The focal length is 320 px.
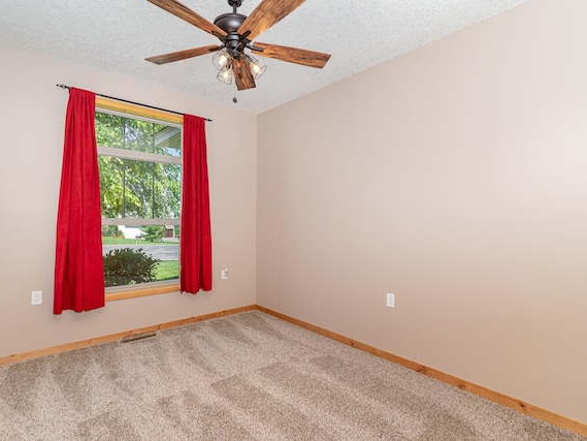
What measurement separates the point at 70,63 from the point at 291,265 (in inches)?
119

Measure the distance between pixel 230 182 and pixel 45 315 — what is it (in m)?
2.35

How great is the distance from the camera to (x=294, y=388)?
7.58ft

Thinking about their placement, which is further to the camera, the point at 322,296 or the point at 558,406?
the point at 322,296

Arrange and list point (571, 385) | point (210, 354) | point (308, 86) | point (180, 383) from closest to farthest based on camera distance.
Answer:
point (571, 385), point (180, 383), point (210, 354), point (308, 86)

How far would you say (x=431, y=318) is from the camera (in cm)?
259

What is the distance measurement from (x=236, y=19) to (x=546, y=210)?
220 centimetres

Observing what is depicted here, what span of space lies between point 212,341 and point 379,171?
233cm

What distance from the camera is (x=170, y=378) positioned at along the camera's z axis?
241cm

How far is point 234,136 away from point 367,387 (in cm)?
320

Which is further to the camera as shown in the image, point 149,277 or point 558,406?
point 149,277

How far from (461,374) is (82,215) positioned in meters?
3.45

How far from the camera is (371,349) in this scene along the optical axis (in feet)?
9.81

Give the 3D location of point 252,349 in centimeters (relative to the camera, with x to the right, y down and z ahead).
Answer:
(-39, 122, 299)

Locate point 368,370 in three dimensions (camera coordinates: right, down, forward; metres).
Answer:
(0.62, 1.24, 2.64)

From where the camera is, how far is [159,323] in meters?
3.49

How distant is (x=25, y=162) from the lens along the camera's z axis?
2.69 m

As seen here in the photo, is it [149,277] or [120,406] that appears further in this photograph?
[149,277]

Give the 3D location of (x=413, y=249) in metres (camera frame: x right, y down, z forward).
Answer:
(1.01, 0.24, 2.72)

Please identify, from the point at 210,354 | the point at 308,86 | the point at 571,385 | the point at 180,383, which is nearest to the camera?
the point at 571,385

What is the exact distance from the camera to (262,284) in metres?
4.25

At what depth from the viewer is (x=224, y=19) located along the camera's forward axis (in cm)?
177

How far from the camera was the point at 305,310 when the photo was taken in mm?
3651
